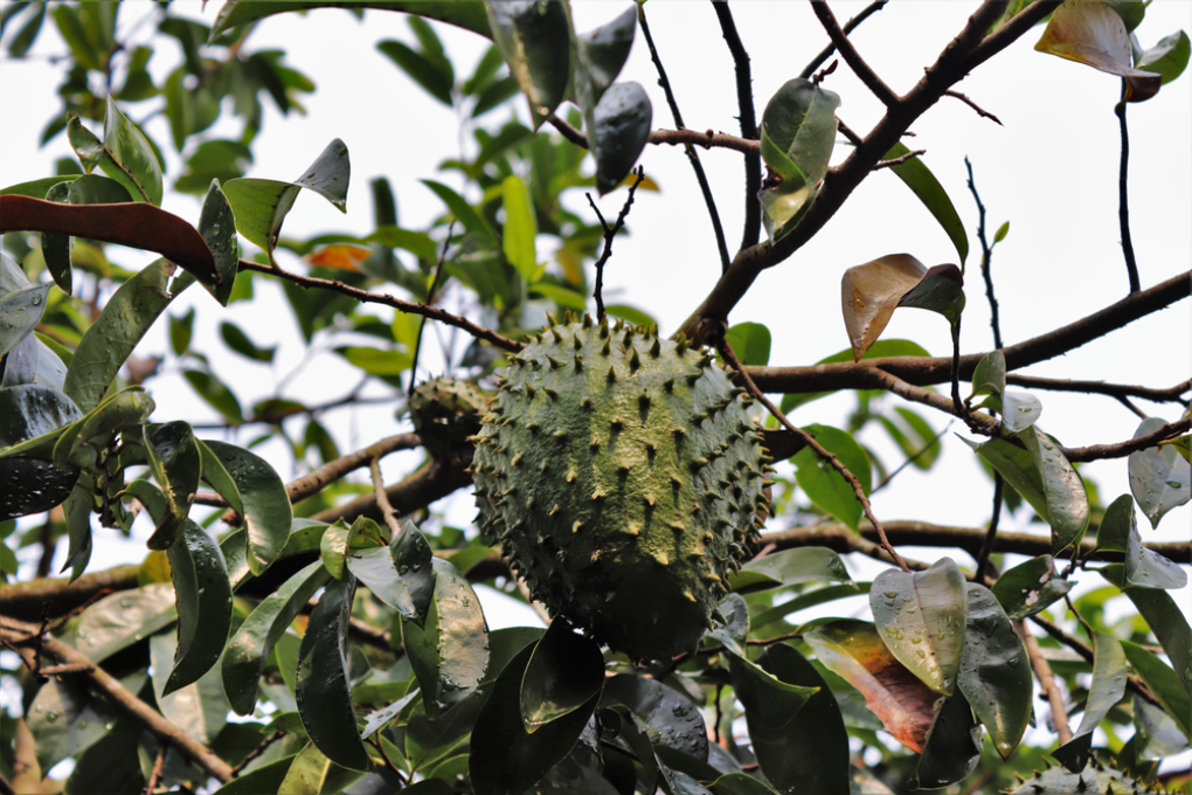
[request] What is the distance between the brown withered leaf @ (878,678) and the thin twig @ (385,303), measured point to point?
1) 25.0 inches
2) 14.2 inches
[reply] 2
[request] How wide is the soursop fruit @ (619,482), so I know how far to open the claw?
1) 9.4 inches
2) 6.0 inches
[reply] 2
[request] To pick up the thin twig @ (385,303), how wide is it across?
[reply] 0.2 inches
